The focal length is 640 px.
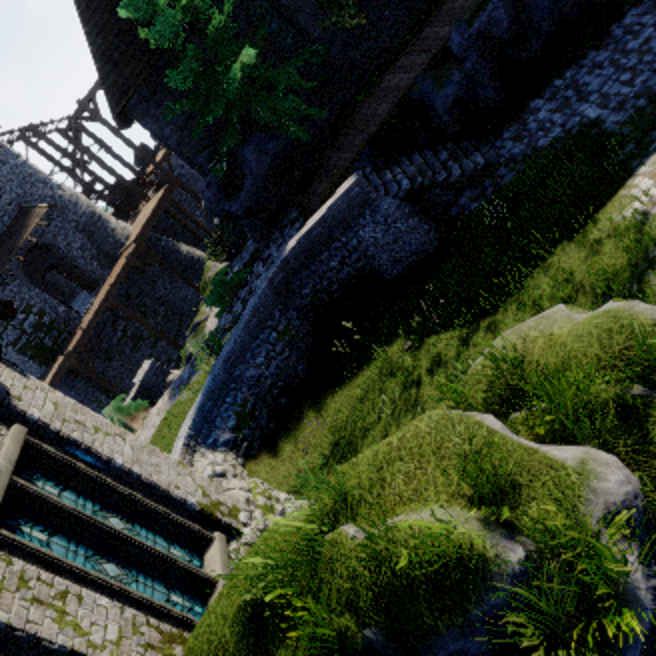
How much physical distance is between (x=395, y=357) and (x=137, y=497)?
7478 millimetres

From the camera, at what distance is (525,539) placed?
5244 mm

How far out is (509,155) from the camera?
17127 millimetres

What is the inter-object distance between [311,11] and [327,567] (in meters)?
22.0

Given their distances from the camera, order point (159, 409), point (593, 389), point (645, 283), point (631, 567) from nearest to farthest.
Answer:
1. point (631, 567)
2. point (593, 389)
3. point (645, 283)
4. point (159, 409)

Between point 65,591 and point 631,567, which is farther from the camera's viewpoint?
point 65,591

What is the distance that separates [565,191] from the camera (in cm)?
1435

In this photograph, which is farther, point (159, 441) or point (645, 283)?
point (159, 441)

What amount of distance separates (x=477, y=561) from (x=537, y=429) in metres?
1.77

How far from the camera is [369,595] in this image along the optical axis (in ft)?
17.9

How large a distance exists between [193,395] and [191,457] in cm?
375

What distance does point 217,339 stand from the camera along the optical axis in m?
18.8

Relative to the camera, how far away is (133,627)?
7388mm

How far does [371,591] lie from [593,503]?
2017mm

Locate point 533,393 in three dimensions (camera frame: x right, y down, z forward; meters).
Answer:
(2.26, 0.76, 7.15)

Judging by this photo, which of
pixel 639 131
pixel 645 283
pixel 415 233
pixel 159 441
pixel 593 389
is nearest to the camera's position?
pixel 593 389

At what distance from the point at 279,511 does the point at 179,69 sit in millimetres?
13718

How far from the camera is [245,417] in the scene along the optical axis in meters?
15.9

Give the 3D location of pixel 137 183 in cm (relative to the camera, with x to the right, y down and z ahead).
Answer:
(-1420, -1046, 4820)

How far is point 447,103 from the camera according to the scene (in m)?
18.5

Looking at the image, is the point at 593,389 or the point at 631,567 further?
the point at 593,389

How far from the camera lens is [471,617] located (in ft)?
16.3

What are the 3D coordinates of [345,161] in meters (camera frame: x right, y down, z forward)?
(0.48, -4.97, 20.24)
